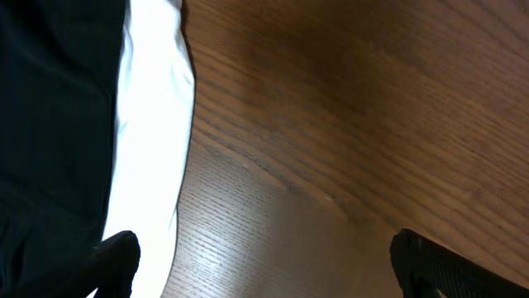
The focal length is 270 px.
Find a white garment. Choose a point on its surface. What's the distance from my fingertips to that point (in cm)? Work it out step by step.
Where the fingertips would meet: at (263, 244), depth ≈ 9.5 cm
White garment: at (157, 79), depth ≈ 21.8 cm
Forward = object depth - fingertip depth = 21.8 - 9.5 = 12.3 cm
Right of the fingertips ≈ -8.8 cm
Down from the fingertips ≈ -9.0 cm
Straight-line distance = √(forward² + right² + down²) = √(12.3² + (-8.8)² + (-9.0)²) = 17.6 cm
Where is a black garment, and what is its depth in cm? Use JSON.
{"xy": [61, 37], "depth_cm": 20.2}
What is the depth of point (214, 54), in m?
0.225
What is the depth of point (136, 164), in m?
0.226
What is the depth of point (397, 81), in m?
0.229
